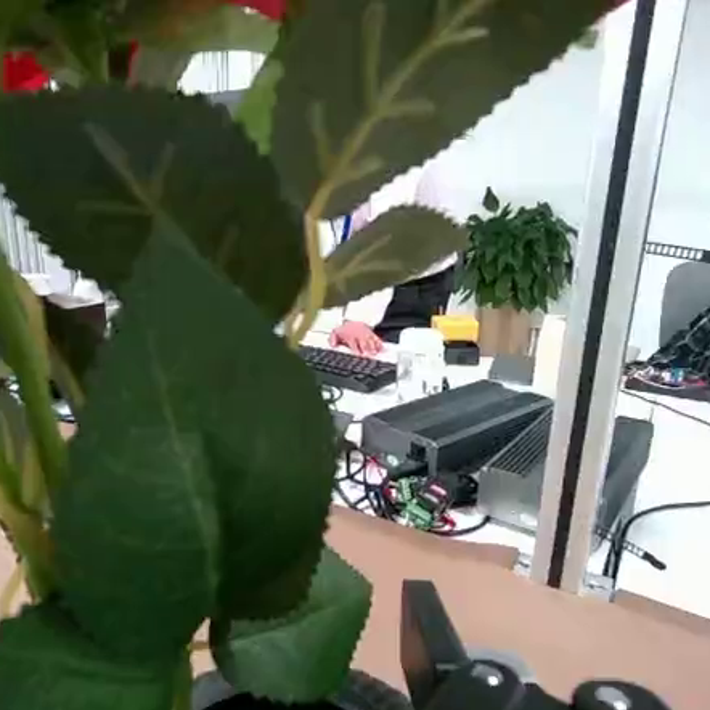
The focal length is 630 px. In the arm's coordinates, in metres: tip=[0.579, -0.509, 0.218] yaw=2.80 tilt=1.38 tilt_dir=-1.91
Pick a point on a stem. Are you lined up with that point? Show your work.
Stem: at (26, 357)
Spot straight below the gripper: (255, 596)
Gap right in the picture ≈ -0.031 m
Gap up in the picture ≈ -0.041 m (as if seen from straight overhead; perspective puts the point's pixel above the landing spot)
Picture right, in the arm's axes = (cos(yaw), sin(yaw)) = (cos(2.80), sin(2.80)) = (-0.942, 0.335)
Picture up, in the arm's axes = (-sin(yaw), cos(yaw)) = (-0.335, -0.942)
Move = gap right · picture right + gap up · picture up = -0.031 · (-0.942, 0.335) + (-0.041) · (-0.335, -0.942) = (0.043, 0.028) m
New position = tip + move = (0.579, -0.509) + (0.043, 0.028) = (0.622, -0.481) m
Distance to move = √(0.043² + 0.028²) = 0.051 m
Lined up (within 0.02 m)? 0.051 ≥ 0.02, so no
